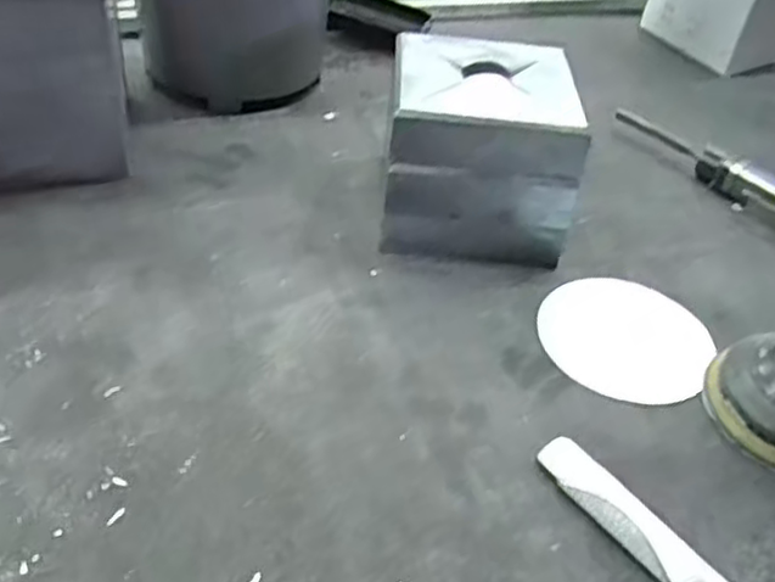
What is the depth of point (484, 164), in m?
0.551
